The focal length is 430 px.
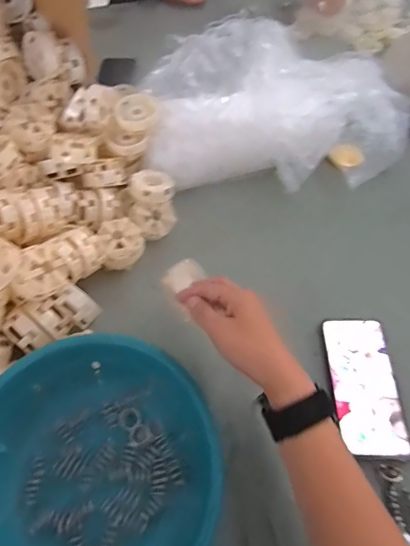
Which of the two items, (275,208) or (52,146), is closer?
(52,146)

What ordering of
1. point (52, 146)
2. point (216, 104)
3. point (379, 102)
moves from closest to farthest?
1. point (52, 146)
2. point (216, 104)
3. point (379, 102)

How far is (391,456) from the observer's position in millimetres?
512

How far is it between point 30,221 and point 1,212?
0.116 ft

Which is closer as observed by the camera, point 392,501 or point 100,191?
point 392,501

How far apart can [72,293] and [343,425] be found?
363 millimetres

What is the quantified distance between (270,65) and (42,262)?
0.493 metres

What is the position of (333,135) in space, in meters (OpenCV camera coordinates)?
(0.201, -0.216, 0.659)

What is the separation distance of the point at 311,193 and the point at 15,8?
21.04 inches

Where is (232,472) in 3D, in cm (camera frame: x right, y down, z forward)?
(3.1, 22.8, 52.2)

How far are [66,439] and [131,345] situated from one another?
129 mm

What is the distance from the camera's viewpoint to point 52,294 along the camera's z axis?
20.89 inches

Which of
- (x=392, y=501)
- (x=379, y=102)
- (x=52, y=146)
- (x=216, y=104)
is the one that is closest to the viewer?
(x=392, y=501)

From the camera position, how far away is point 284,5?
102.0 centimetres

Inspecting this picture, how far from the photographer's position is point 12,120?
563mm

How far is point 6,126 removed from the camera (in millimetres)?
566

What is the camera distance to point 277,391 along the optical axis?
0.383m

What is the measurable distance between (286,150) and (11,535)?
1.956 ft

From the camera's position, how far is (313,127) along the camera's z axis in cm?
65.4

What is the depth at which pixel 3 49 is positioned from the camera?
0.555 metres

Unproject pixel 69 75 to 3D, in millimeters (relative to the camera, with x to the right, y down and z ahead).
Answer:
(-204, -298, 609)

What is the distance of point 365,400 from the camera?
1.770 ft

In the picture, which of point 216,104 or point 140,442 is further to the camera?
point 216,104
